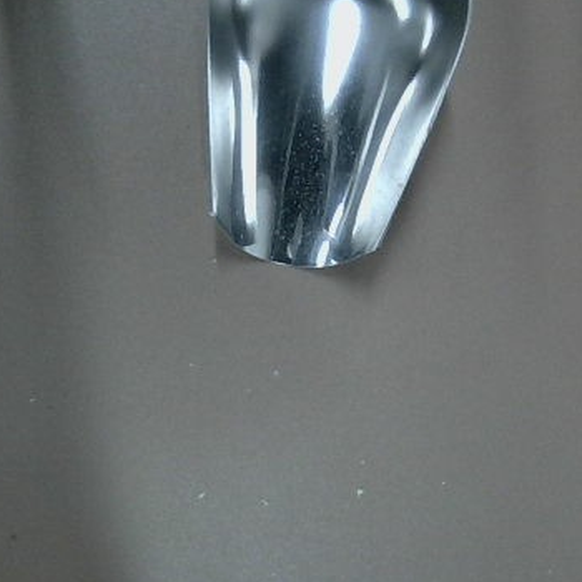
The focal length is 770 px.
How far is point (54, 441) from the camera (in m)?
0.32
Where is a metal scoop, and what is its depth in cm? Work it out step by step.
Pixel: (341, 19)
Opposite edges: (210, 95), (443, 95)
Size in the image = 443 − 210 = 233 px
Actual size ≈ 9.0 cm
Depth = focal length × actual size / size in the image = 770 × 9.0 / 233 = 29.7 cm
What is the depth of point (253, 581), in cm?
32.8
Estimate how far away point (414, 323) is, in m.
0.33
